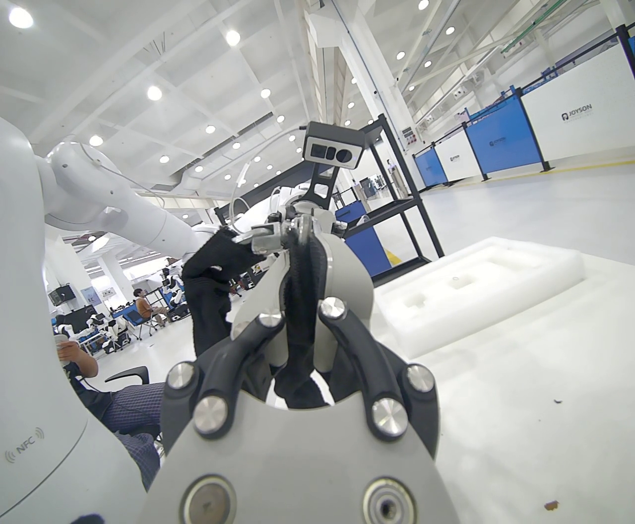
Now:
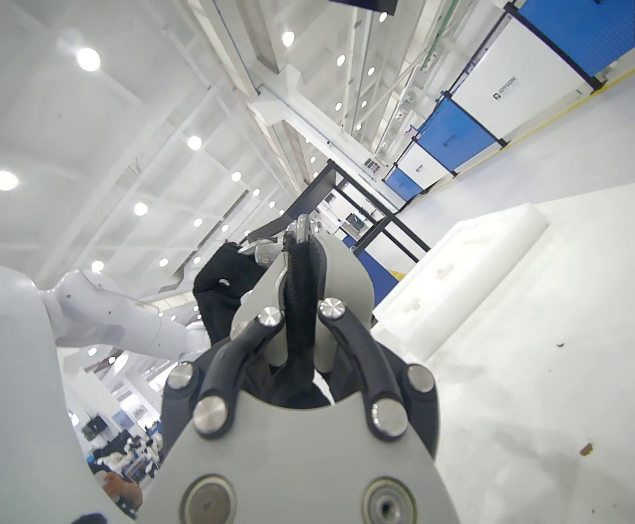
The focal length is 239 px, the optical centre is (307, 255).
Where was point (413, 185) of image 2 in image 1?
[440, 173]
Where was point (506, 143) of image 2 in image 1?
[549, 168]
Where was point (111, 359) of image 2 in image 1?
[91, 237]
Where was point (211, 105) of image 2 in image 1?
[264, 1]
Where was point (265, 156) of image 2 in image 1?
[302, 82]
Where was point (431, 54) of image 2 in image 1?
[518, 41]
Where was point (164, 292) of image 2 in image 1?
[158, 190]
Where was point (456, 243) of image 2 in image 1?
[482, 257]
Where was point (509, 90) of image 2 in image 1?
[579, 115]
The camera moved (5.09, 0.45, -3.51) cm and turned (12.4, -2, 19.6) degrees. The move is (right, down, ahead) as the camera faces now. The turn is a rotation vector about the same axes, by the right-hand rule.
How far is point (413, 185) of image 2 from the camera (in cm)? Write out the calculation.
Match in image 1: (440, 173)
Lens distortion: small
With the camera's turn undone = (440, 173) rotated by (-12.4, 2, -19.6) degrees = (416, 187)
Parallax in x = 416 − 413 = 3 px, too small to triangulate
Depth by eye ≈ 459.8 cm
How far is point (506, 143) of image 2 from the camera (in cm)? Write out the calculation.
Match in image 1: (549, 168)
Lens distortion: too large to triangulate
Depth by eye ≈ 284.4 cm
